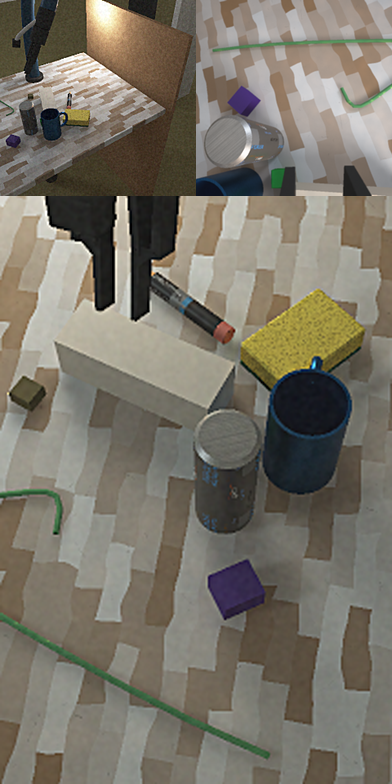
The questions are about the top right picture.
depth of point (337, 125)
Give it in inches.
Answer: About 11.8 inches.
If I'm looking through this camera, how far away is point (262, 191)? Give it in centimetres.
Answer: It's about 29.3 centimetres away.
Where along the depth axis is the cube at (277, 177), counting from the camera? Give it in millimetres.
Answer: Maybe 274 millimetres.
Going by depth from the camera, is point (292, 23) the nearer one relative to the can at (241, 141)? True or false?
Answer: false
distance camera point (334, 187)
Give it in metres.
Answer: Maybe 0.257 metres.
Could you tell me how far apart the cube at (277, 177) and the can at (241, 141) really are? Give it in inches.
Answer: About 4.7 inches, straight-line.
